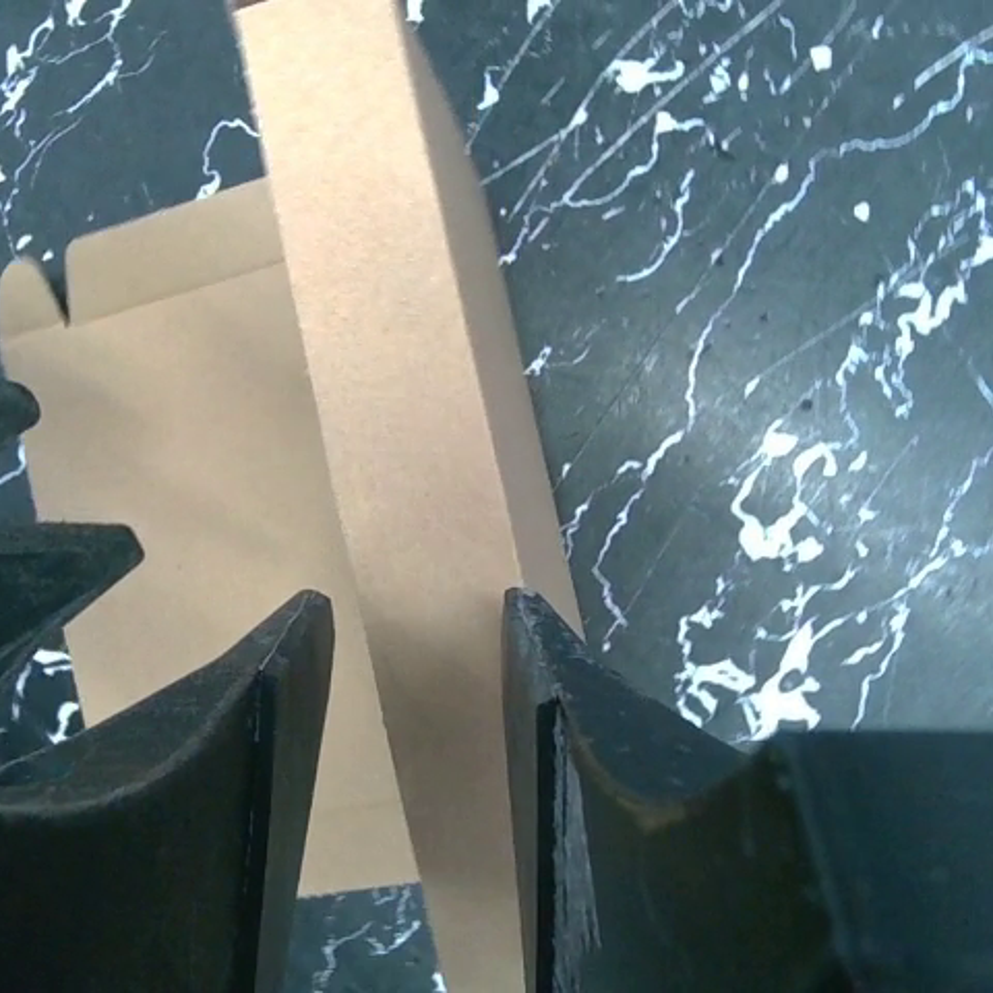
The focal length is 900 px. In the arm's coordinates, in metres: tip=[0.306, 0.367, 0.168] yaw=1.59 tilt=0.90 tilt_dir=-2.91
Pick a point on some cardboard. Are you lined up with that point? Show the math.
Cardboard: pixel (276, 377)
Going straight down, the gripper lands at: (426, 605)
Error right in the image: about -0.093 m
Error up in the image: about 0.063 m
Image right, in the arm's axes = (cos(yaw), sin(yaw)) = (cos(1.59), sin(1.59)) = (-0.019, 1.000)
Image up, in the arm's axes = (-sin(yaw), cos(yaw)) = (-1.000, -0.019)
Move = error right * image right + error up * image up = -0.093 * (-0.019, 1.000) + 0.063 * (-1.000, -0.019) = (-0.061, -0.094) m
Goal = tip + move = (0.306, 0.367) + (-0.061, -0.094) = (0.245, 0.273) m
Distance to move = sqrt((-0.061)^2 + (-0.094)^2) = 0.112 m
Lined up (within 0.02 m)? 0.112 >= 0.02, so no
